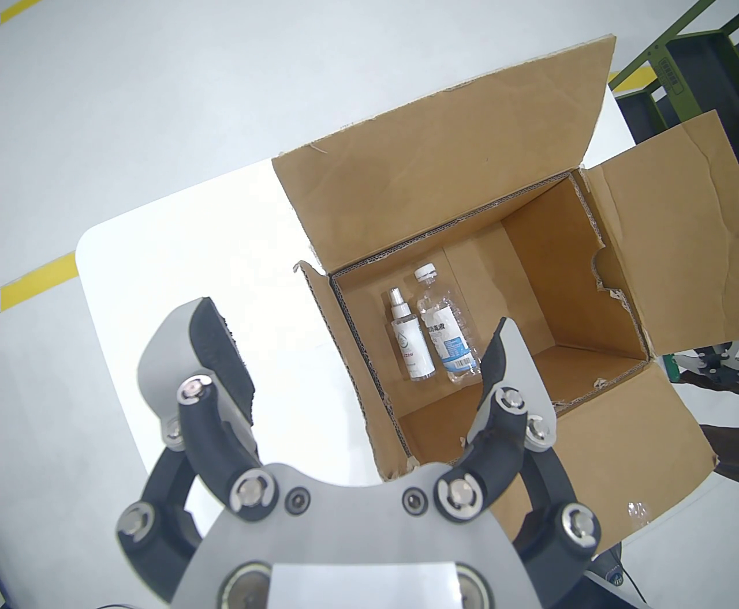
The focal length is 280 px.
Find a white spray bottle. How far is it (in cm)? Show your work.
Location: (411, 346)
Edge pixels: (393, 288), (424, 378)
Size in pixels = sqrt((424 - 393)^2 + (378 - 288)^2) = 95 px
Physical size ≈ 13.9 cm
Distance from the camera = focal length * physical size / size in pixels = 280 * 13.9 / 95 = 41.0 cm
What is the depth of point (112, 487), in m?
1.026
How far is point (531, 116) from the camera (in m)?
0.224
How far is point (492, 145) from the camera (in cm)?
23.3
